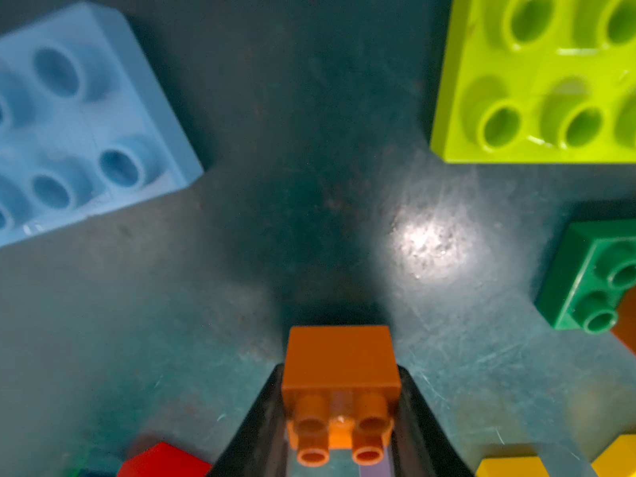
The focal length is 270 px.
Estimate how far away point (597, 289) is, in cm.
7.8
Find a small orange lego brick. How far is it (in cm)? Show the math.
Position in the image: (342, 384)
Edges: (282, 397), (399, 395)
Size in the image = √((399 − 282)² + (397 − 395)²) = 117 px
True size ≈ 3.3 cm
Depth = focal length × true size / size in the image = 270 × 3.3 / 117 = 7.6 cm
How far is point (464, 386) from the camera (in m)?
0.10
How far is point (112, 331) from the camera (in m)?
0.09
